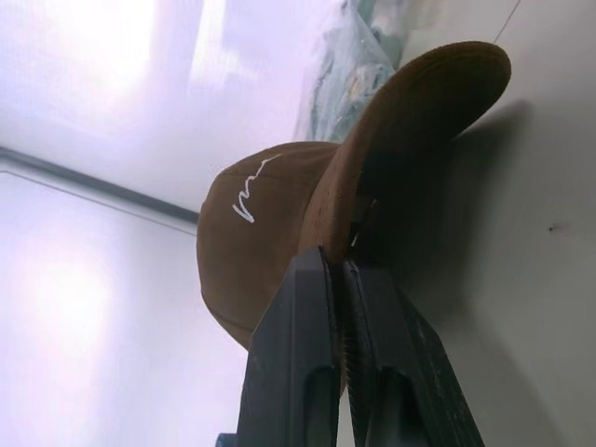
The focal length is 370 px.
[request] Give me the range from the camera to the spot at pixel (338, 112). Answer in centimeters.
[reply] around 37.5 cm
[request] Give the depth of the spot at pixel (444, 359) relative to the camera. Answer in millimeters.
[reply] around 65 mm
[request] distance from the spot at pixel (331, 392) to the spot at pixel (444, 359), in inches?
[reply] around 0.8 in
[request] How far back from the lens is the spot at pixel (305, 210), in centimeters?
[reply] around 16.1 cm
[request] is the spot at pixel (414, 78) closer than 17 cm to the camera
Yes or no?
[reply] yes
